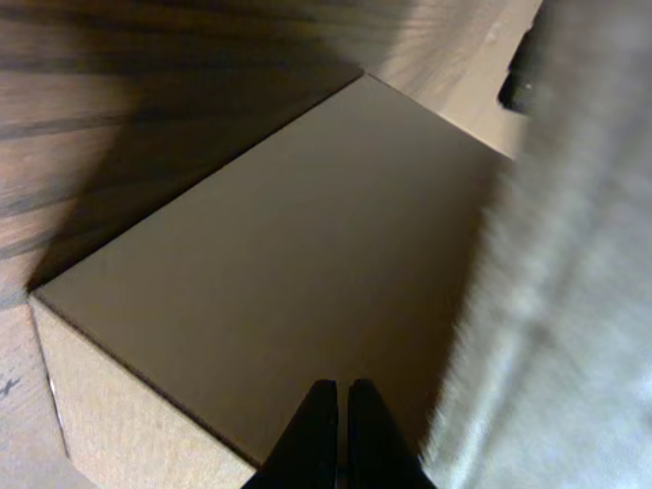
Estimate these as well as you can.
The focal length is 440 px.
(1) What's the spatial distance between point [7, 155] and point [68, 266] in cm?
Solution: About 3.9 cm.
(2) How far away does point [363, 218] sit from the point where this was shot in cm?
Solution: About 14.6 cm.
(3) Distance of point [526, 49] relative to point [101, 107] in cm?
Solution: About 28.0 cm.
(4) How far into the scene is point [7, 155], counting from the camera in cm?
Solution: About 7.8 cm.
